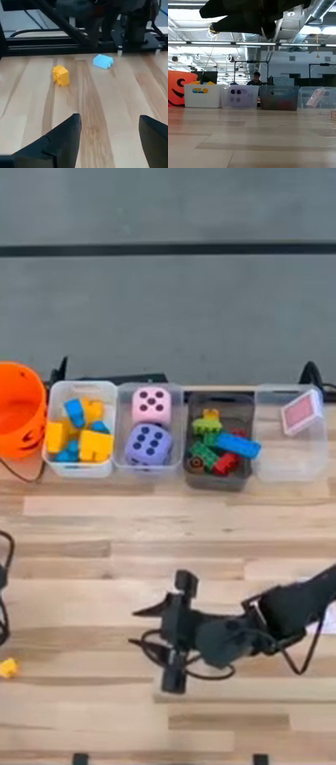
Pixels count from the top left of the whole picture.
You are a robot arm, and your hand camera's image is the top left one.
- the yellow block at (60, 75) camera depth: 0.338 metres
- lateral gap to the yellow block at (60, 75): 0.077 metres to the left
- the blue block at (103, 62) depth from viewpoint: 0.405 metres
